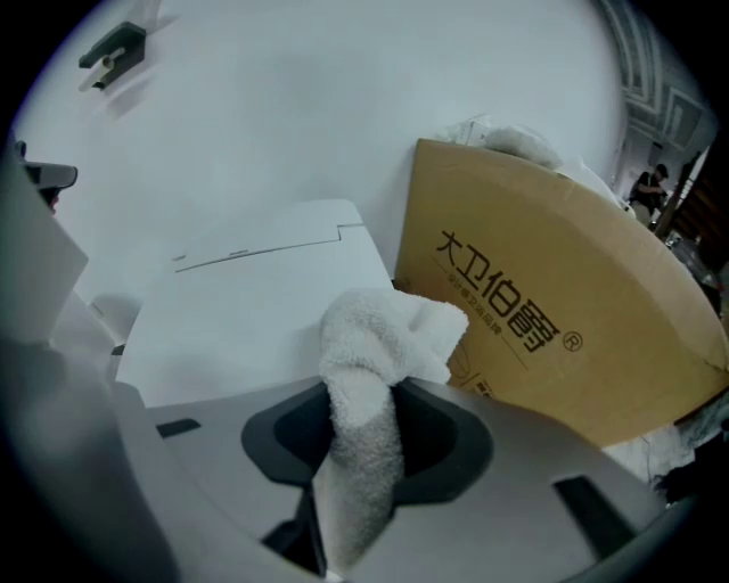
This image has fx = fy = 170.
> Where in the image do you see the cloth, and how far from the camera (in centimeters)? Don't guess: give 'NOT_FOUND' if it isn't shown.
<376, 375>, 8.4 cm
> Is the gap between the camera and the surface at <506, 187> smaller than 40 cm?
Yes.
